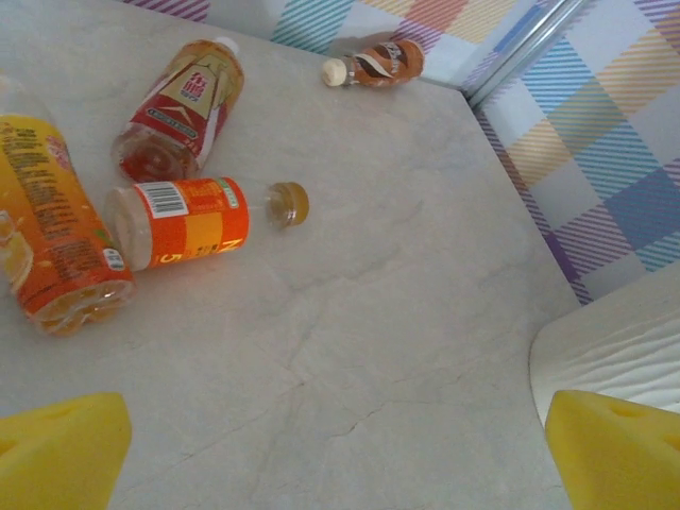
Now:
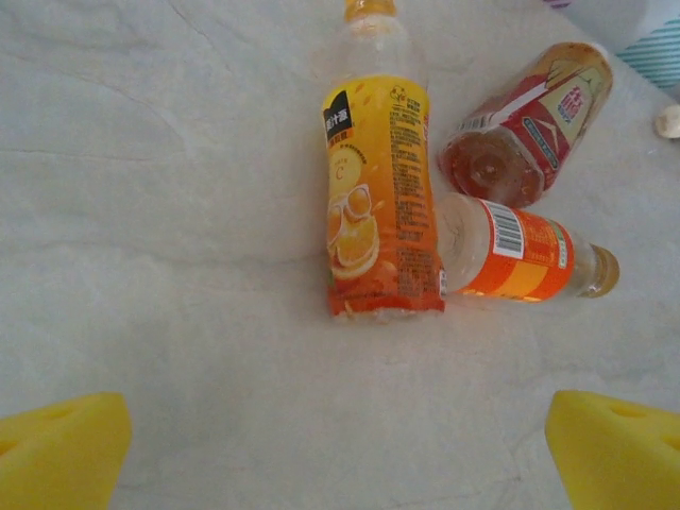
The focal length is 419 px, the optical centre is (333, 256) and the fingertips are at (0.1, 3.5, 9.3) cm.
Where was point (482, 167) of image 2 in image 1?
[152, 160]
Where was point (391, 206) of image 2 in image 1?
[32, 218]
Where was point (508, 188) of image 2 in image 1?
[178, 168]
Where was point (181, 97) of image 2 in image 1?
out of view
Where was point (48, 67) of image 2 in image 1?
out of view
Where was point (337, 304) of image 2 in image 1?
[26, 317]
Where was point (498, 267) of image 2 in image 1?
[168, 227]
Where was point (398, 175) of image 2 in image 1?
[31, 191]
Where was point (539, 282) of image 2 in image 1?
[221, 226]
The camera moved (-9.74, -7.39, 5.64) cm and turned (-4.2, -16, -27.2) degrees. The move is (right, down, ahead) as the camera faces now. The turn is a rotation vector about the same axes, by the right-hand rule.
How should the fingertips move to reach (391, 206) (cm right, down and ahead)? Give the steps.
Match in image 1: (32, 218)
Lens distortion: small
With the camera's turn undone = (32, 218) rotated by (4.2, 16, 27.2) degrees = (225, 101)
Shift in x = 225 - 391 = -166 px
Pixels from centre = 225 - 333 = -108 px
Depth = (focal length * move right - pixels from centre * move ahead) / shift = (419 * (-9.74) - (-108) * 5.64) / (-166) = (-4081.06 - (-609.12)) / (-166) = -3471.94 / (-166) = 20.9 cm
Right of the camera = (x - centre x) * depth / focal length = (391 - 333) * 20.9 / 419 = 2.9 cm
Down from the camera = (y - centre y) * depth / focal length = (206 - 256) * 20.9 / 419 = -2.5 cm
Offset = (right, down, depth) - fingertips = (2.9, -2.5, 20.9) - (0.1, 3.5, 9.3) = (2.8, -6.0, 11.6) cm
Between the fingers? no
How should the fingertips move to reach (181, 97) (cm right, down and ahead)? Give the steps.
Match in image 1: out of view, so can't triangulate
Estimated depth: about 23.0 cm
Right of the camera: about -8.5 cm
Down from the camera: about -8.8 cm
Offset = (right, down, depth) - fingertips = (-8.5, -8.8, 23.0) - (0.1, 3.5, 9.3) = (-8.6, -12.3, 13.7) cm
Between the fingers? no
